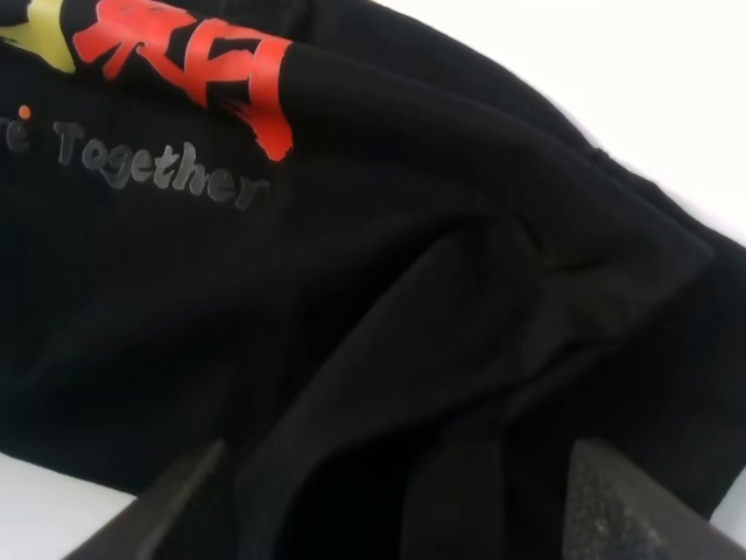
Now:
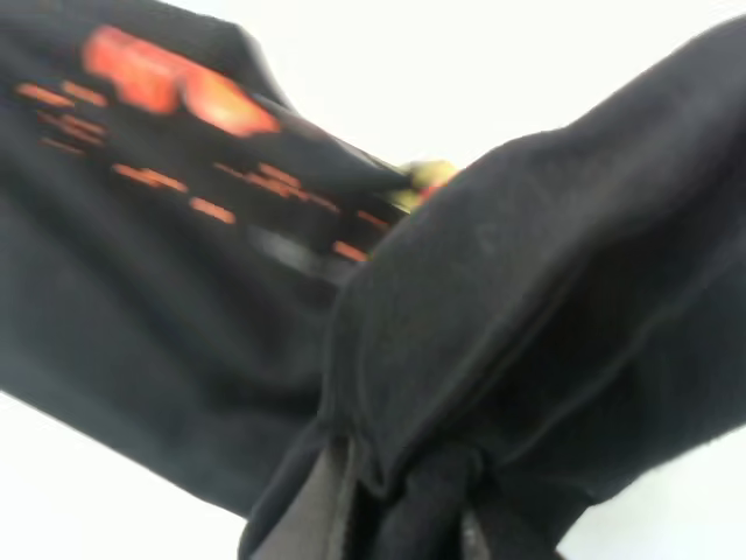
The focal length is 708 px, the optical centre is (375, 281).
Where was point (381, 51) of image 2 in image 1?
out of view
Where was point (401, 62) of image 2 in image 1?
out of view
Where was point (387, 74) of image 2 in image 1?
out of view
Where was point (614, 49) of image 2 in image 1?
out of view
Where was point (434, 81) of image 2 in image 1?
out of view
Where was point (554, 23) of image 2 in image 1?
out of view
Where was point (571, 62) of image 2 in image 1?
out of view
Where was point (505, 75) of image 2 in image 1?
out of view
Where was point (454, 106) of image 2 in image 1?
out of view
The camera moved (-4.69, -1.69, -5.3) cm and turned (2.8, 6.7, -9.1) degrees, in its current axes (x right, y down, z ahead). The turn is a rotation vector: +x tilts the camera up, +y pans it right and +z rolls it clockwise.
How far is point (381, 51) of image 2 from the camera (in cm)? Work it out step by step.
Same point in image 1: out of view, so can't triangulate
Estimated depth ≈ 29.5 cm
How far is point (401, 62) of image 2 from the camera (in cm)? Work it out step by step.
Same point in image 1: out of view, so can't triangulate
Estimated depth ≈ 29.3 cm
